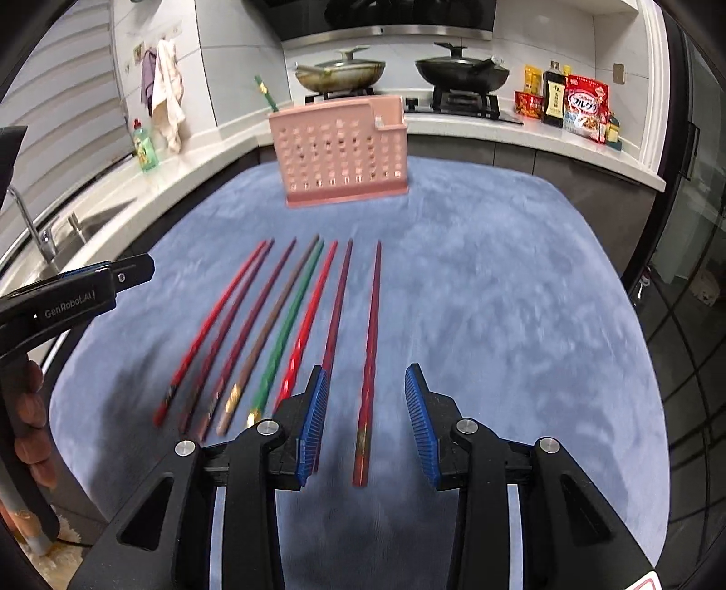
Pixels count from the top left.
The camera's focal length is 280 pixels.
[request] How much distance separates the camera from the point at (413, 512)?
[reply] 0.130 meters
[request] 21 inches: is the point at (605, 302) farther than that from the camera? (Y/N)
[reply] N
